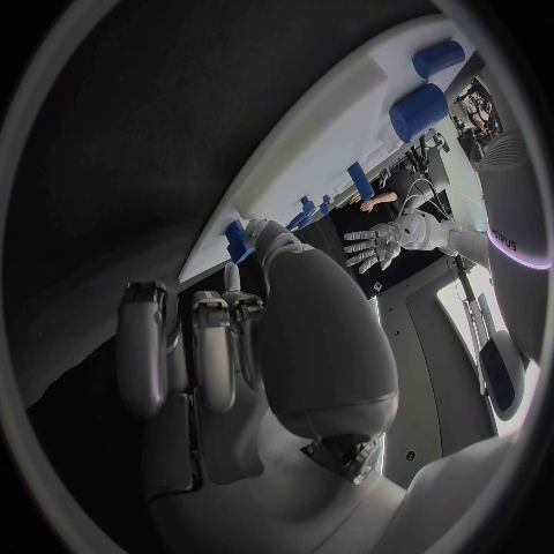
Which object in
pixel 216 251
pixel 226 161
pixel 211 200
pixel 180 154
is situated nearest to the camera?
pixel 180 154

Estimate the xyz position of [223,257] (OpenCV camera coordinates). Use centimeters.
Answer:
(-6.5, -2.0, 20.1)

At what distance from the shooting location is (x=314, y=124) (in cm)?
6.1

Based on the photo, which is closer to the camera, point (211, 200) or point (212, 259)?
point (211, 200)

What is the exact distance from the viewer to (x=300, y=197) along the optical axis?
14.0 cm

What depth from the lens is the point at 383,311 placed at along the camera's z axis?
249.4 centimetres

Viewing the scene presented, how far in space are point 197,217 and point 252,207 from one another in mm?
40

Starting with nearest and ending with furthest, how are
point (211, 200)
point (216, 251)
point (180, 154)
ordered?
point (180, 154), point (211, 200), point (216, 251)

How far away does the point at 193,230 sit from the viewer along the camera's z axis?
0.348ft

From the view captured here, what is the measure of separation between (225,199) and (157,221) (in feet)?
0.146

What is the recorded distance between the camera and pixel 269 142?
0.073 metres

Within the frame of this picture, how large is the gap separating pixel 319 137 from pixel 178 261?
135mm

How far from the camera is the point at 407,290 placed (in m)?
2.316

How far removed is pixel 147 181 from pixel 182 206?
3.0cm

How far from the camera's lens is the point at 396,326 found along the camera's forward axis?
198.7 cm

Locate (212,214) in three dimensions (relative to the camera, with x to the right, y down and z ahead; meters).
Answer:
(-0.043, -0.036, 0.106)

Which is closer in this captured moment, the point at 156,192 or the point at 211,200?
the point at 156,192

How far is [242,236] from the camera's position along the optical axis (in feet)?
0.405

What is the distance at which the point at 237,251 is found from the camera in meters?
0.127

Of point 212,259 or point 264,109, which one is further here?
point 212,259

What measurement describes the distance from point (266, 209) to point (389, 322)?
9.652 ft

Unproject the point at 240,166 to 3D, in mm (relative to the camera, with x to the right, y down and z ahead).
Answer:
(-19, -53, 85)

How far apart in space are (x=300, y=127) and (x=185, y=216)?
0.257ft
